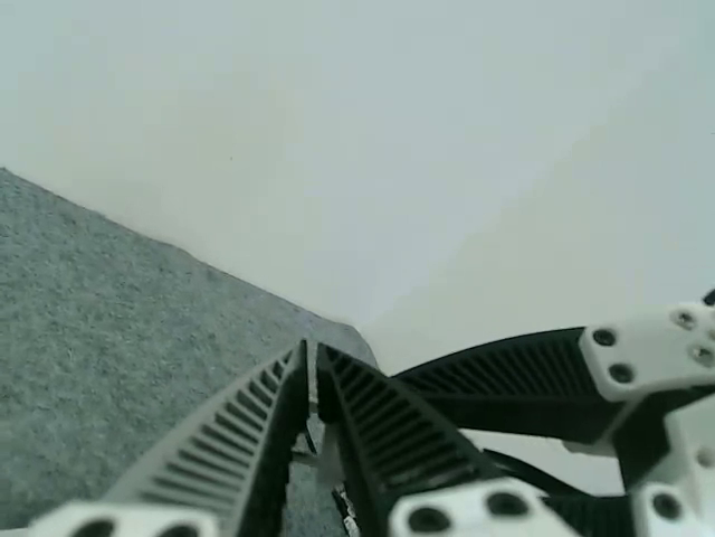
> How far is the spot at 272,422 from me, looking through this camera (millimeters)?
Around 95 millimeters
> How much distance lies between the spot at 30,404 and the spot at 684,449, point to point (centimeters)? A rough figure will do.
Around 27 centimeters
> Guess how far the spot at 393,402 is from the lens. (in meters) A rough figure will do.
Around 0.10 meters
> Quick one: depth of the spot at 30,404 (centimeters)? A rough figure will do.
Around 25 centimeters
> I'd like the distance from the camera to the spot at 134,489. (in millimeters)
Around 77 millimeters
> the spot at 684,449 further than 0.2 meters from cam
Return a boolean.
False
